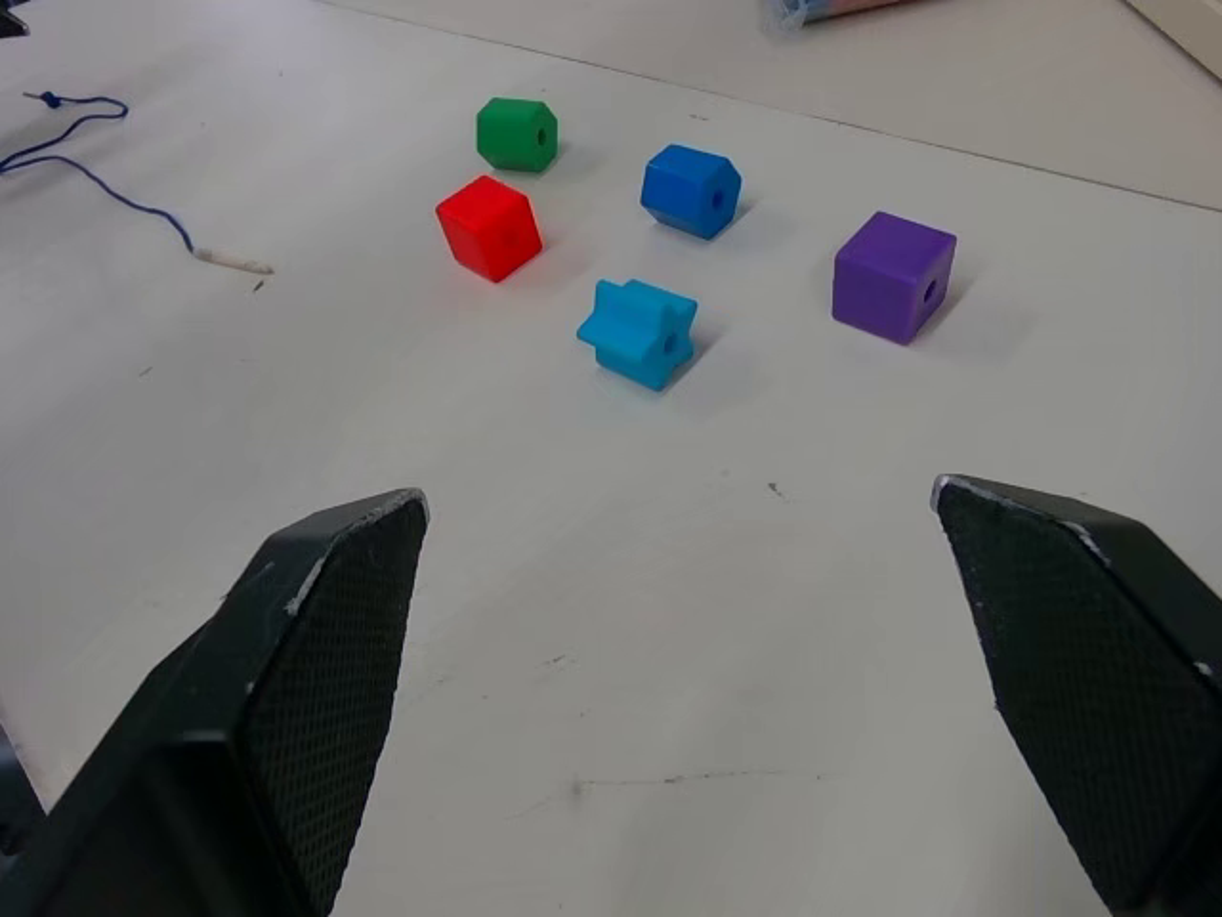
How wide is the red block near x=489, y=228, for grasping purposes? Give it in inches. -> ~1.5 inches
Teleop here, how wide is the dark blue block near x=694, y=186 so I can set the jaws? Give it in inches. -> ~1.5 inches
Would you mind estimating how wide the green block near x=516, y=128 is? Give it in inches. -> ~1.5 inches
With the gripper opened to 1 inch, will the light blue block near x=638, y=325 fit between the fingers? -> No
